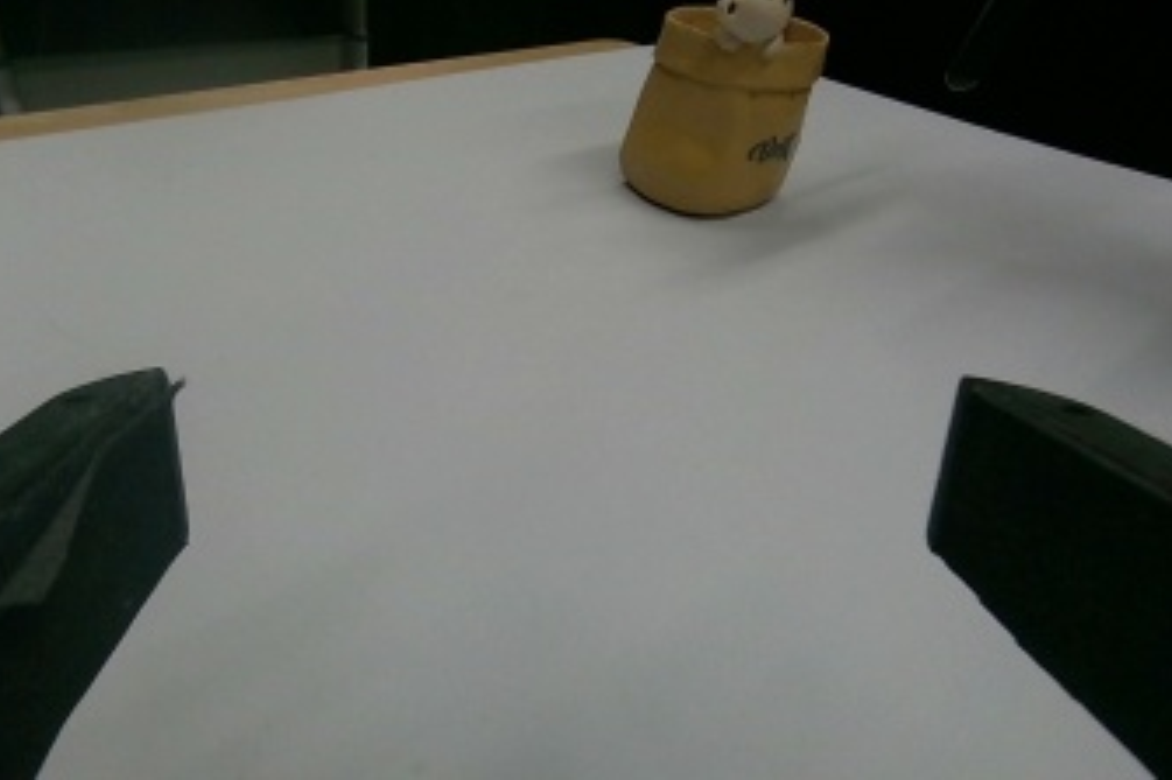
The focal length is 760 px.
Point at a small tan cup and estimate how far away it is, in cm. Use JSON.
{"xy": [722, 99], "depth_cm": 32.3}
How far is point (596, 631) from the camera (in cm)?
17.1
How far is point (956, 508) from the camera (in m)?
0.085
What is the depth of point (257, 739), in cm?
14.4
